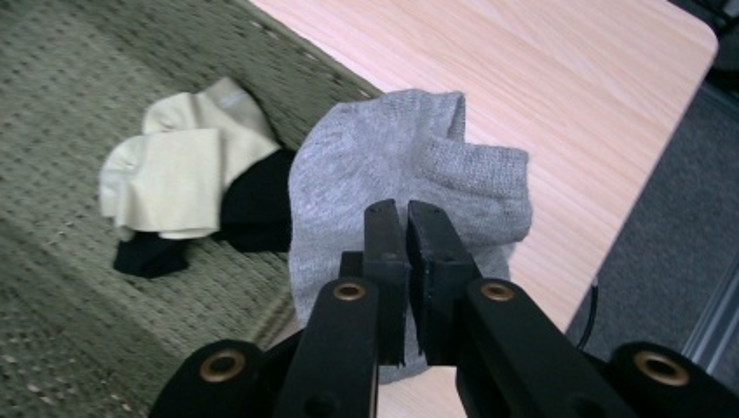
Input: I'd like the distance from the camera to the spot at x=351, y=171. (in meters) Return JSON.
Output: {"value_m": 0.143}
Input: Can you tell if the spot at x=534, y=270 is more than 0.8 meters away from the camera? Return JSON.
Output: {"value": false}
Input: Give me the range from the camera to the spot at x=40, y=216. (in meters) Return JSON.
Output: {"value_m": 0.304}
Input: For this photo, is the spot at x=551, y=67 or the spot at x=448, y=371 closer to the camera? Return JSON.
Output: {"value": "spot at x=448, y=371"}
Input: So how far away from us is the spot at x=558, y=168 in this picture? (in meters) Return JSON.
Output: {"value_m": 0.336}
